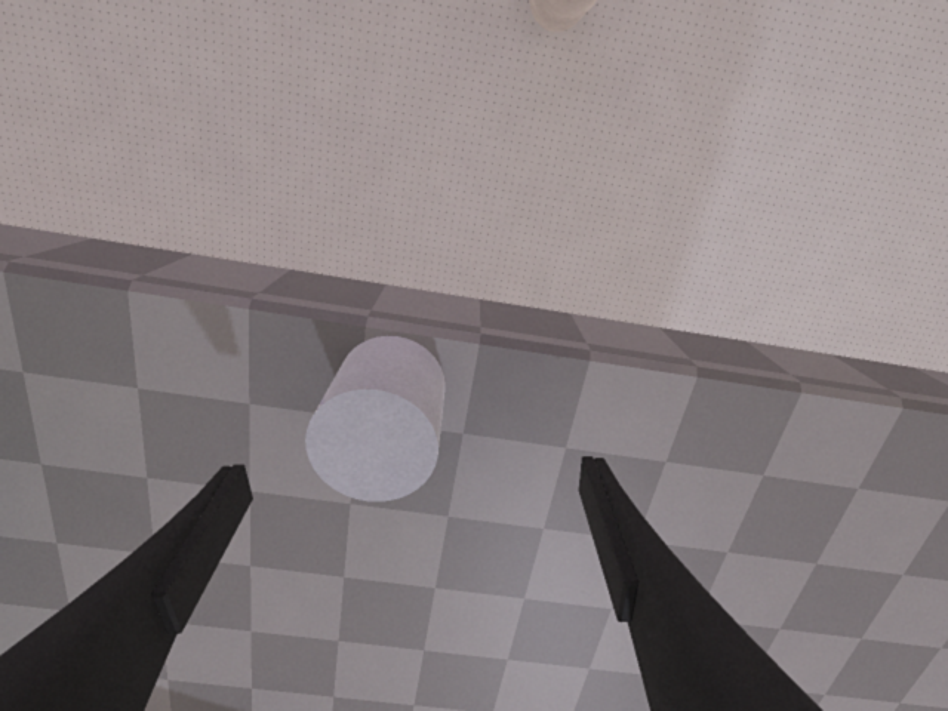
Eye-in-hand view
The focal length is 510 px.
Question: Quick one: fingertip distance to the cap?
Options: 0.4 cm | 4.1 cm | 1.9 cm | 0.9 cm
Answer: 1.9 cm

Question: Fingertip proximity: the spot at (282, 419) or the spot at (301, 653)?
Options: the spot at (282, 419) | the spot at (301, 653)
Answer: the spot at (282, 419)

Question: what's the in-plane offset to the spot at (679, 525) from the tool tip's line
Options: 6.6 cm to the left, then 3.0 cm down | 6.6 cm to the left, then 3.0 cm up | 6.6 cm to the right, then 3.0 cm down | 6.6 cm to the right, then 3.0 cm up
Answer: 6.6 cm to the right, then 3.0 cm down

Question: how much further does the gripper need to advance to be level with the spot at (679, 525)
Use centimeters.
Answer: 1.7 cm

